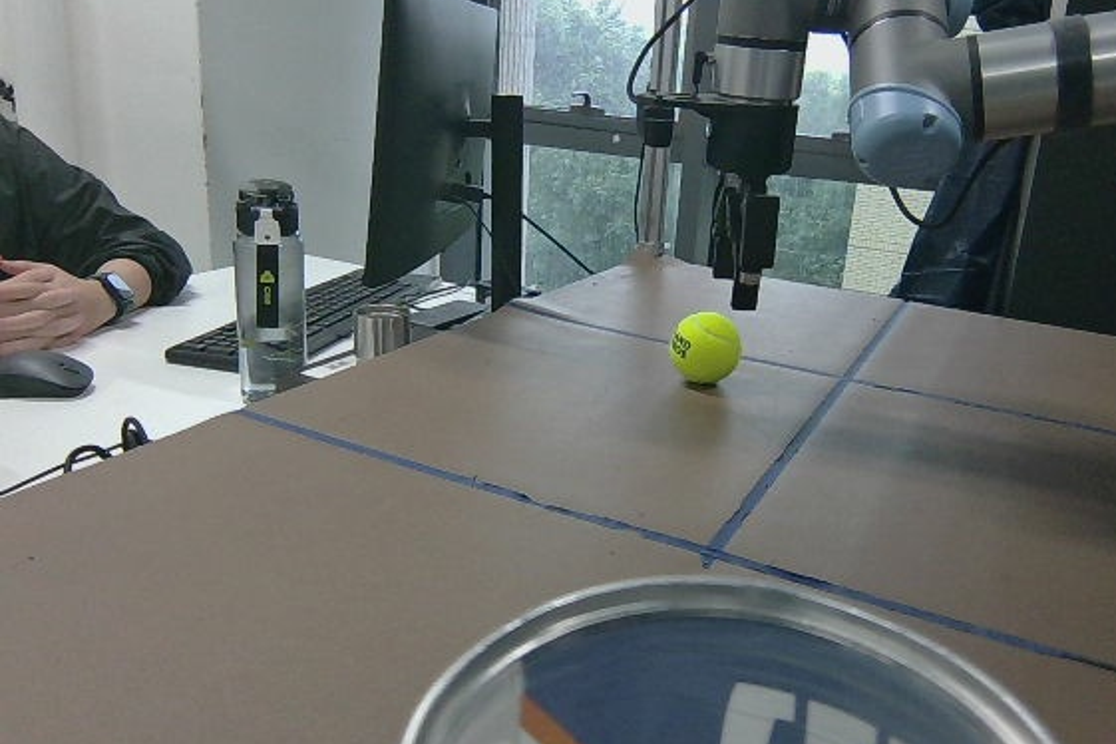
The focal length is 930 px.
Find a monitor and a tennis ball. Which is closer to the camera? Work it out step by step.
Monitor: at (440, 36), depth: about 107.5 cm
Tennis ball: at (705, 349), depth: about 85.1 cm
Compare the depths: 85.1 < 107.5
Closer to the camera: tennis ball
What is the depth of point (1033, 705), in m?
0.455
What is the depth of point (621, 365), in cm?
91.6
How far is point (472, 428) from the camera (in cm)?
73.1
